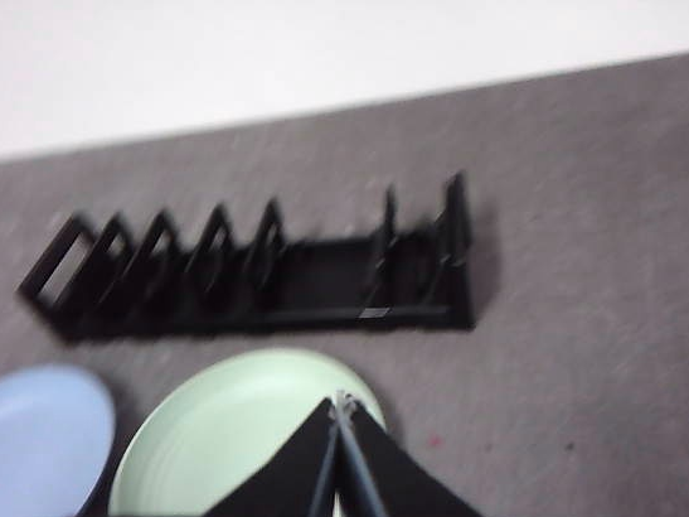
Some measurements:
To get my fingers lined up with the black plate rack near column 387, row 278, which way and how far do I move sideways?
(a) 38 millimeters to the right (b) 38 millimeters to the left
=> a
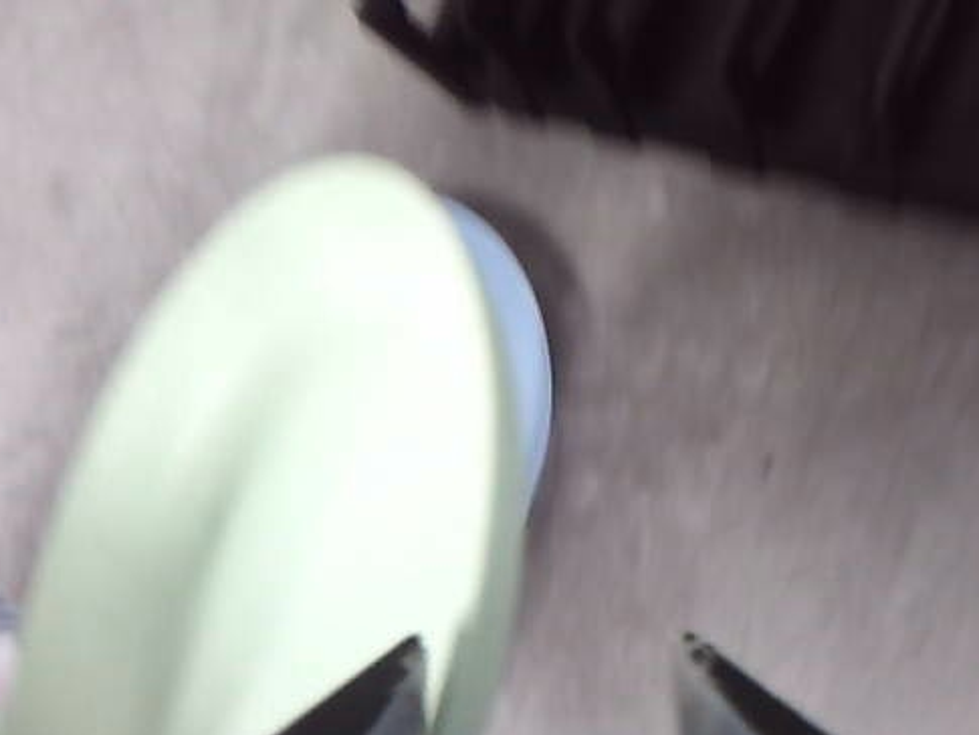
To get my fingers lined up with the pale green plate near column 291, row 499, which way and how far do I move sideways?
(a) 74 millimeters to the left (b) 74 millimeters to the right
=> a
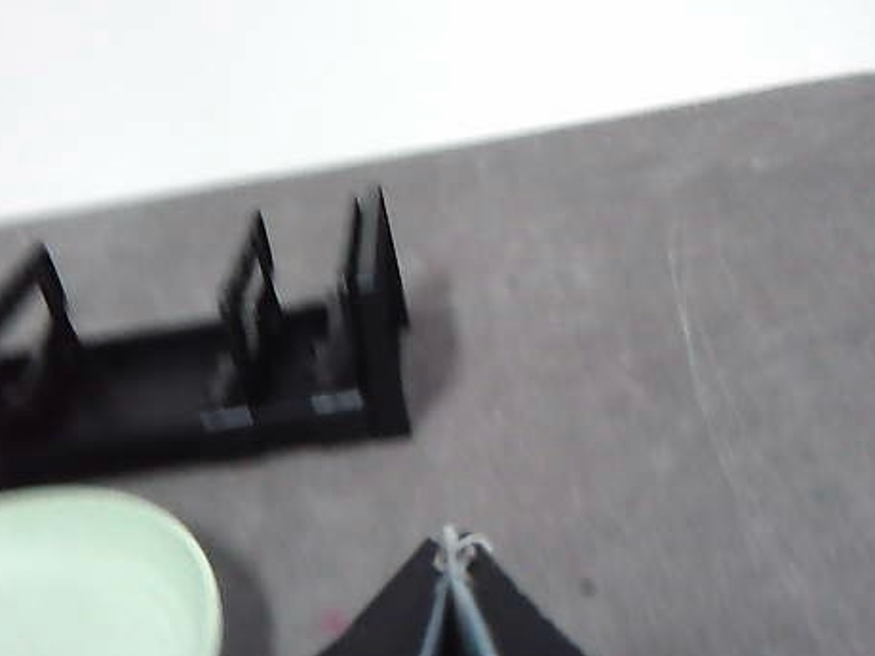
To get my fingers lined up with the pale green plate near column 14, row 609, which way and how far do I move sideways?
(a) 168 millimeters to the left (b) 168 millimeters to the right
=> a
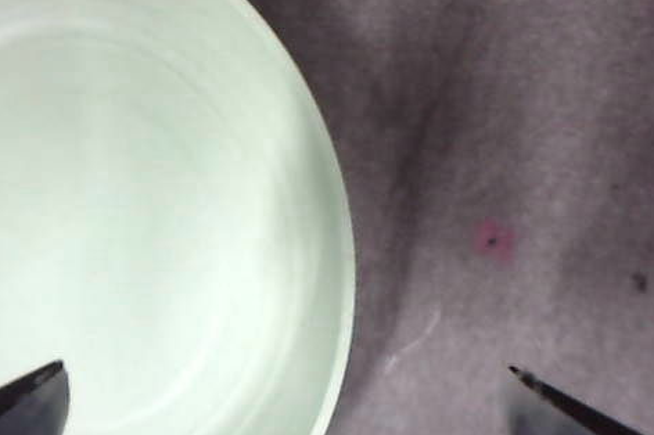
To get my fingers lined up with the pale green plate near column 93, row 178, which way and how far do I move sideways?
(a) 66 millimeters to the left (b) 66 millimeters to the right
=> a
